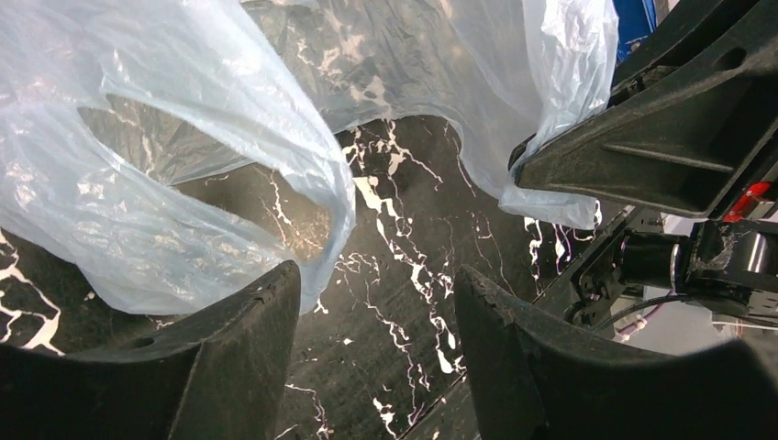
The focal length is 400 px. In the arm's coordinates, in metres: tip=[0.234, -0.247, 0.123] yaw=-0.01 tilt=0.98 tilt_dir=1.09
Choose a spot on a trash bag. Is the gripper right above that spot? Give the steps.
Trash bag: pixel (95, 214)
Spot straight below the gripper: (334, 261)
Error right in the image ~ -0.087 m
Error up in the image ~ 0.021 m
Image right, in the arm's axes = (cos(yaw), sin(yaw)) = (cos(-0.01), sin(-0.01)) = (1.000, -0.010)
Image up, in the arm's axes = (-sin(yaw), cos(yaw)) = (0.010, 1.000)
Move = error right * image right + error up * image up = -0.087 * (1.000, -0.010) + 0.021 * (0.010, 1.000) = (-0.087, 0.022) m
Target = tip + move = (0.234, -0.247) + (-0.087, 0.022) = (0.147, -0.225) m
Distance to move = sqrt((-0.087)**2 + 0.022**2) = 0.090 m
Lined up (within 0.02 m)? 0.090 >= 0.02, so no
